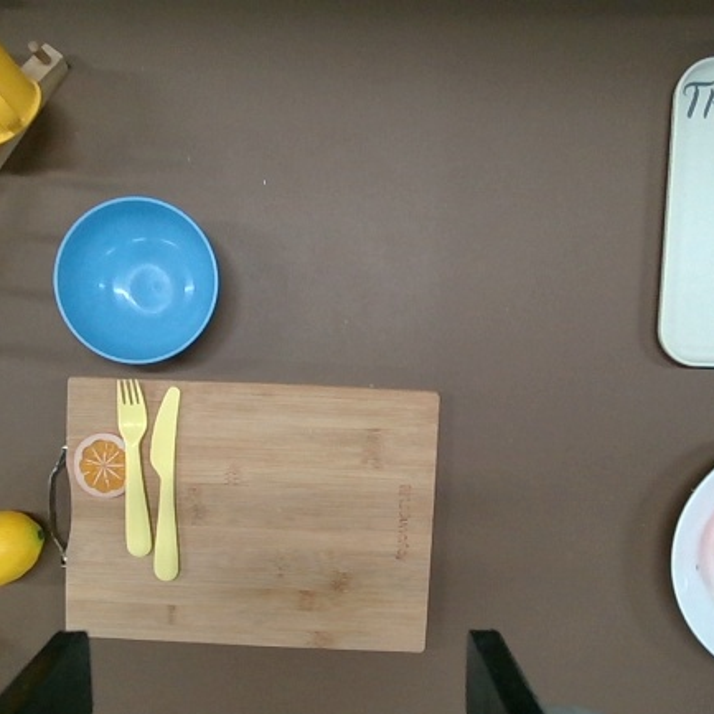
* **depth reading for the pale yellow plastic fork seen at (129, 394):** 56.0 cm.
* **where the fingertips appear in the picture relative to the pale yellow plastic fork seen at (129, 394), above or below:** Below.
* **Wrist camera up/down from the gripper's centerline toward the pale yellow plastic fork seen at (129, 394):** Up.
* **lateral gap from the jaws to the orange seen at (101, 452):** Left: 18.4 cm.
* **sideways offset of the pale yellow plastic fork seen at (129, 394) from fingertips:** Left: 15.8 cm.
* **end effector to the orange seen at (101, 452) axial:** 40.0 cm.
